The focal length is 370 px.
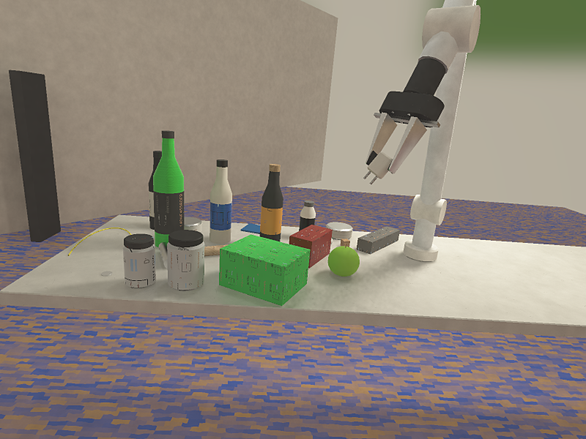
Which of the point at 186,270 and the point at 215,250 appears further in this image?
the point at 215,250

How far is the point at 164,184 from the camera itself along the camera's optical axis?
0.916m

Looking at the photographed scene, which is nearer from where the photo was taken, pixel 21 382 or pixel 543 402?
pixel 21 382

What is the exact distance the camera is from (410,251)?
1.033 meters

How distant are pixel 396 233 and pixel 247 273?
590 mm

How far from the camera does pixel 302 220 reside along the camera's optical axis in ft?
3.642

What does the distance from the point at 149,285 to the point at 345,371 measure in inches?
45.90

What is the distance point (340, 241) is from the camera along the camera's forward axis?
1095 millimetres

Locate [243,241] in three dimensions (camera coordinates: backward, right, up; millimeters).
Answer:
(-824, -111, -49)

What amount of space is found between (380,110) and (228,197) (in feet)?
1.624

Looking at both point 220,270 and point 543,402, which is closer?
point 220,270

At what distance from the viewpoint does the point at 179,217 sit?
95.9 centimetres

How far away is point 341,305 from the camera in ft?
2.470

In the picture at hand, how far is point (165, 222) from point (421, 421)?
1.210m

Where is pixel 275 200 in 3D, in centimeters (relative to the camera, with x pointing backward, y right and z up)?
(-99.2, -4.9, 5.3)

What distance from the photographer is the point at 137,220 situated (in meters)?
1.168

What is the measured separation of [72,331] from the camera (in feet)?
5.769
